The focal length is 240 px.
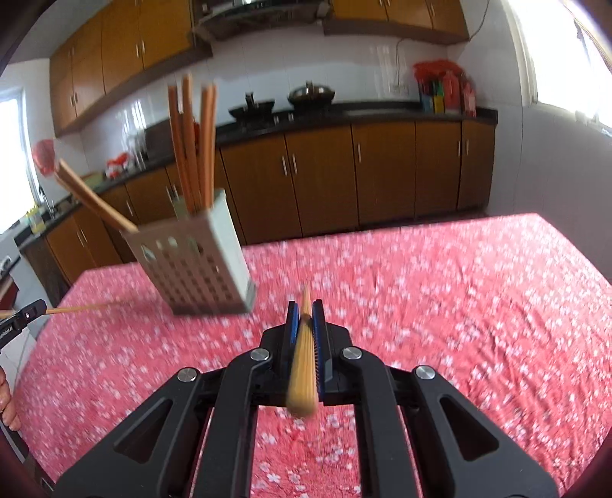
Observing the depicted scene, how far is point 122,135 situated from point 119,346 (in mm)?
2189

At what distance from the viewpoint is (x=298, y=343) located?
8.7cm

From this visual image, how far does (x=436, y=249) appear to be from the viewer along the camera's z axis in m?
0.331

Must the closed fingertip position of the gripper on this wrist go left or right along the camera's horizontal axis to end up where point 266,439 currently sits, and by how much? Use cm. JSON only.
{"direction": "left", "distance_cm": 3.4}

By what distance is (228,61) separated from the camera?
4.261ft

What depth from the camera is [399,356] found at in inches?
7.95

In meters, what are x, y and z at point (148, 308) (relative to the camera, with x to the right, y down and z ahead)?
(-0.248, 0.094, 0.307)

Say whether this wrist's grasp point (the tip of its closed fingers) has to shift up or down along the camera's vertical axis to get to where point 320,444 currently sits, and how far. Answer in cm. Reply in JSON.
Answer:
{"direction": "down", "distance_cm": 12.2}

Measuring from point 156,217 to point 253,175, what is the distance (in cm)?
73.6

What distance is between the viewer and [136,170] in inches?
50.87

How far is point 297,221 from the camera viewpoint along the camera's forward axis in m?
1.473

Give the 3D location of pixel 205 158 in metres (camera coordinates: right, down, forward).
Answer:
(-0.075, -0.068, 0.158)

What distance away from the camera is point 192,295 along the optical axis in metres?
0.267

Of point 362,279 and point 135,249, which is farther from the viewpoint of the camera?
point 362,279

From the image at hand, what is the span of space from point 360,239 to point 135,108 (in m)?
2.202

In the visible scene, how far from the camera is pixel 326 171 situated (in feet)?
4.281

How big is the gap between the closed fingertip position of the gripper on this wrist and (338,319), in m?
0.140

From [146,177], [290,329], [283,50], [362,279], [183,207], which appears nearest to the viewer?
[290,329]

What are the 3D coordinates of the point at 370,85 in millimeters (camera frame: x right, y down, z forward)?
(504, -1274, 1470)

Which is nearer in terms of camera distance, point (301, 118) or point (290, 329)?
point (290, 329)

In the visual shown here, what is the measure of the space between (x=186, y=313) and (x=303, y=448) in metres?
0.230

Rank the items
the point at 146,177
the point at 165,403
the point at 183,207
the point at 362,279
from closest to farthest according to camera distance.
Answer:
the point at 165,403 → the point at 183,207 → the point at 362,279 → the point at 146,177

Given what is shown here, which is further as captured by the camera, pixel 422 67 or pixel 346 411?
pixel 422 67

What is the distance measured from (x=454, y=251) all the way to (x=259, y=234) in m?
1.302

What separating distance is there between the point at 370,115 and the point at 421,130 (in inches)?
13.32

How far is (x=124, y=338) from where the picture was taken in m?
0.256

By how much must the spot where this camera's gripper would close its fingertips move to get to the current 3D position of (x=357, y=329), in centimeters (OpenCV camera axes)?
(5.5, 5.0, 11.2)
